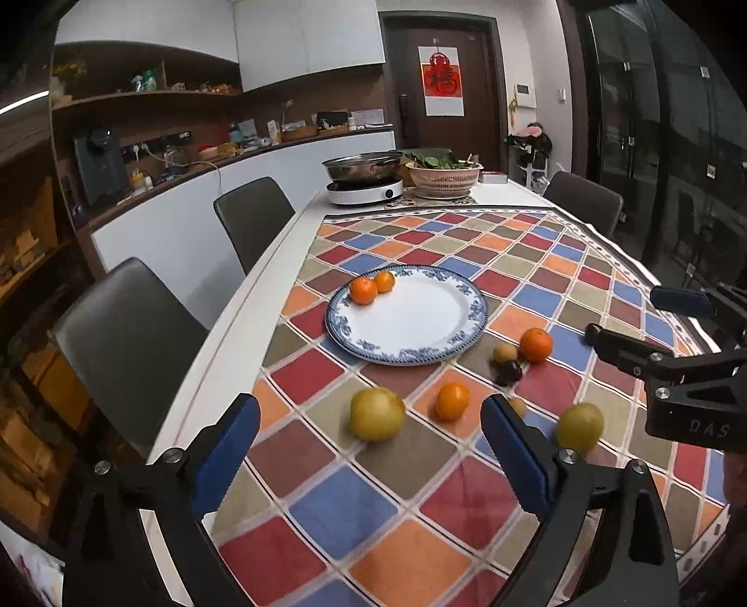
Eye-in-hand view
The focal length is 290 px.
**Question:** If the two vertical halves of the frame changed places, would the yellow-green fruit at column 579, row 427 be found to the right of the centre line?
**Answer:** no

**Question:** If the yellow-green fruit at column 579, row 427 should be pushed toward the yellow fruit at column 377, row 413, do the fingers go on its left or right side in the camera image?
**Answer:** right

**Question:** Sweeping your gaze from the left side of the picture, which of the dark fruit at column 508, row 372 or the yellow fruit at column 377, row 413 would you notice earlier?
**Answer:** the yellow fruit

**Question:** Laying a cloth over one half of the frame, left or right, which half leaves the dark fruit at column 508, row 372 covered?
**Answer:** right

